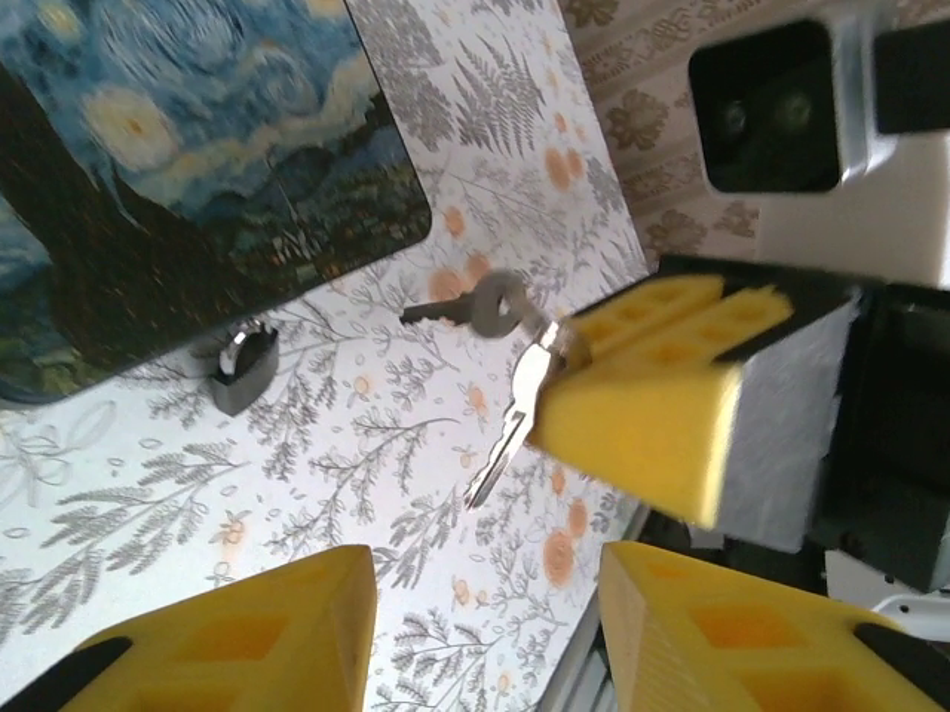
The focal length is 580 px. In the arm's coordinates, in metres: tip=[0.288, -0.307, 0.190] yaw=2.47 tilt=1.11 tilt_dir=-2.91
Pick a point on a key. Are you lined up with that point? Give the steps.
Key: at (505, 436)
Going straight down, the gripper lands at: (102, 563)
Gap right in the picture ≈ 0.017 m
Gap up in the picture ≈ 0.025 m
Picture right, in the arm's axes = (cos(yaw), sin(yaw)) = (cos(2.47), sin(2.47)) = (-0.783, 0.622)
Picture up, in the arm's axes = (-sin(yaw), cos(yaw)) = (-0.622, -0.783)
Move = gap right * picture right + gap up * picture up = 0.017 * (-0.783, 0.622) + 0.025 * (-0.622, -0.783) = (-0.029, -0.009) m
Target = tip + move = (0.288, -0.307) + (-0.029, -0.009) = (0.259, -0.316) m
Length of the move = sqrt((-0.029)^2 + (-0.009)^2) = 0.030 m
Lined up (within 0.02 m)? 0.030 >= 0.02, so no
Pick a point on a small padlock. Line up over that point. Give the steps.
Small padlock: at (245, 364)
Going straight down, the gripper lands at: (102, 563)
Gap right in the picture ≈ 0.027 m
Gap up in the picture ≈ 0.072 m
Picture right, in the arm's axes = (cos(yaw), sin(yaw)) = (cos(2.47), sin(2.47)) = (-0.783, 0.622)
Picture up, in the arm's axes = (-sin(yaw), cos(yaw)) = (-0.622, -0.783)
Move = gap right * picture right + gap up * picture up = 0.027 * (-0.783, 0.622) + 0.072 * (-0.622, -0.783) = (-0.066, -0.040) m
Target = tip + move = (0.288, -0.307) + (-0.066, -0.040) = (0.222, -0.347) m
Length of the move = sqrt((-0.066)^2 + (-0.040)^2) = 0.077 m
Lined up already (within 0.02 m)? 0.077 >= 0.02, so no
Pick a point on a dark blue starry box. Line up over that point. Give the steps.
Dark blue starry box: at (180, 149)
Going straight down, the gripper lands at: (102, 563)
Gap right in the picture ≈ -0.026 m, after correcting for the viewing angle (in raw pixels, the point is right of the landing spot)
Gap up in the picture ≈ 0.115 m
Picture right, in the arm's axes = (cos(yaw), sin(yaw)) = (cos(2.47), sin(2.47)) = (-0.783, 0.622)
Picture up, in the arm's axes = (-sin(yaw), cos(yaw)) = (-0.622, -0.783)
Move = gap right * picture right + gap up * picture up = -0.026 * (-0.783, 0.622) + 0.115 * (-0.622, -0.783) = (-0.051, -0.106) m
Target = tip + move = (0.288, -0.307) + (-0.051, -0.106) = (0.237, -0.413) m
Length of the move = sqrt((-0.051)^2 + (-0.106)^2) = 0.118 m
Lined up already (within 0.02 m)? 0.118 >= 0.02, so no
